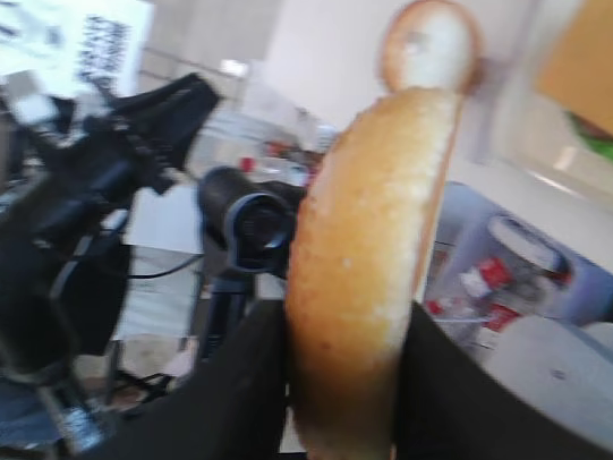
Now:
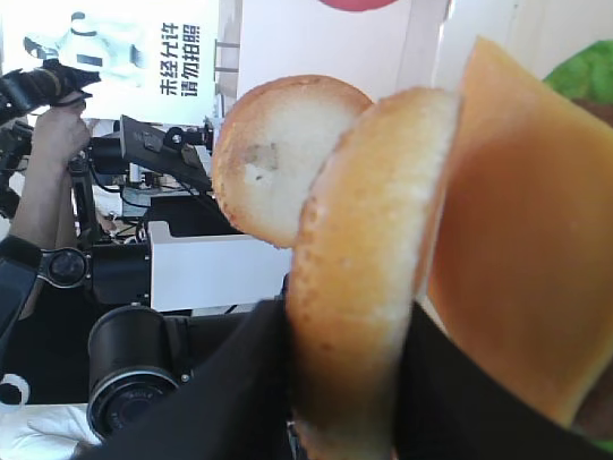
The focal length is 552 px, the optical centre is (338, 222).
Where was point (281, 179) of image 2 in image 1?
[419, 59]
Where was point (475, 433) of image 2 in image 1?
on the gripper
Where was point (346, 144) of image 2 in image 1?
moved
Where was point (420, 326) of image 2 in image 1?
on the gripper
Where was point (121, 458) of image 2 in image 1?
on the gripper
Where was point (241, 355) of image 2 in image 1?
on the gripper
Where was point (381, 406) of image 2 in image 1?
on the gripper
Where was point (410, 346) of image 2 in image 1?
on the gripper
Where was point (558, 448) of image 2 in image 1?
on the gripper
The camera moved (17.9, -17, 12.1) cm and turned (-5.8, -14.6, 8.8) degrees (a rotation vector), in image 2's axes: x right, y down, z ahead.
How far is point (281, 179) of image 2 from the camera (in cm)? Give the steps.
In image 1: (419, 59)
Lens distortion: small
Corrected for the turn = (419, 59) rotated by (5.8, 14.6, -8.8) degrees = (543, -41)
Shift in x = 543 - 281 = 262 px
Pixels from centre = 543 - 338 = 205 px
Depth = (focal length × move right - pixels from centre × move ahead) / shift = (552 × 17.9 - 205 × 12.1) / 262 = (9880.8 - 2480.5) / 262 = 7400.3 / 262 = 28.2 cm
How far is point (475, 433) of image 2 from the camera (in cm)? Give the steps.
In image 1: it moves with the camera, so can't triangulate
Depth by eye ≈ 6.9 cm
